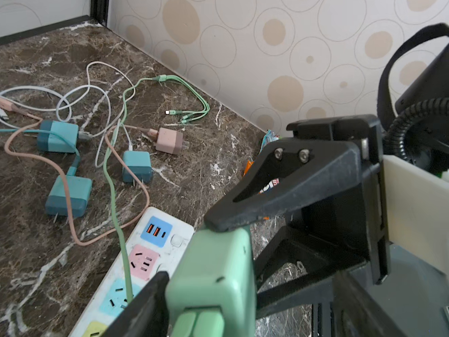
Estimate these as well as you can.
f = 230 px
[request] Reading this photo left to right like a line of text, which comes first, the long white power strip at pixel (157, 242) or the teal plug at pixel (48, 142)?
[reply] The teal plug
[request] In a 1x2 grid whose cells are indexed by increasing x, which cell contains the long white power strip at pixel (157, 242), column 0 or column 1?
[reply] Column 0
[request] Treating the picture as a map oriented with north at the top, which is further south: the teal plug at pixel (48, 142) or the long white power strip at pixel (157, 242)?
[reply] The long white power strip
